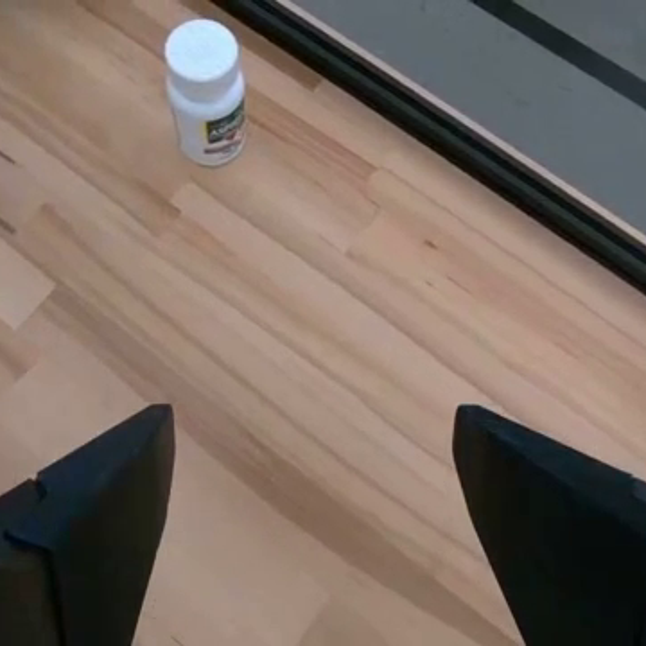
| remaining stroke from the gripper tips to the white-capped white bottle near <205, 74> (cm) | 27.8 |
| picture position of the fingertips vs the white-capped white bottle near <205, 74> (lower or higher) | lower |
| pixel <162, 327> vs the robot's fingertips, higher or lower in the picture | higher |
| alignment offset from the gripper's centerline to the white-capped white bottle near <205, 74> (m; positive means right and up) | [-0.048, 0.076] |
